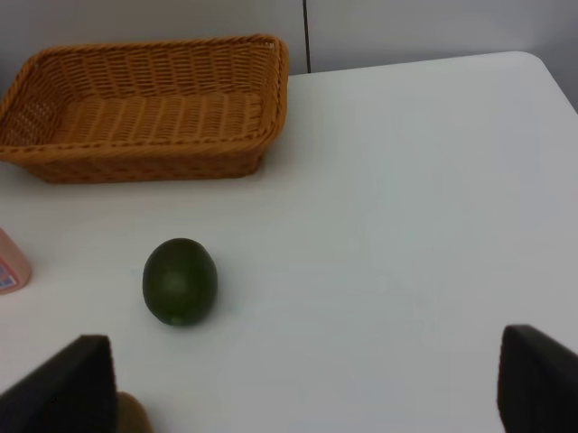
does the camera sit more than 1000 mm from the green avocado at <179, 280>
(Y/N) N
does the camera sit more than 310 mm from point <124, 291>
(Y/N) Y
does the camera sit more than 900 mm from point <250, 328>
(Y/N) N
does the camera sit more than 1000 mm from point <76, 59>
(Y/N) N
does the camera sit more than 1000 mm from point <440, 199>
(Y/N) N
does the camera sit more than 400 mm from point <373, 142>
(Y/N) Y
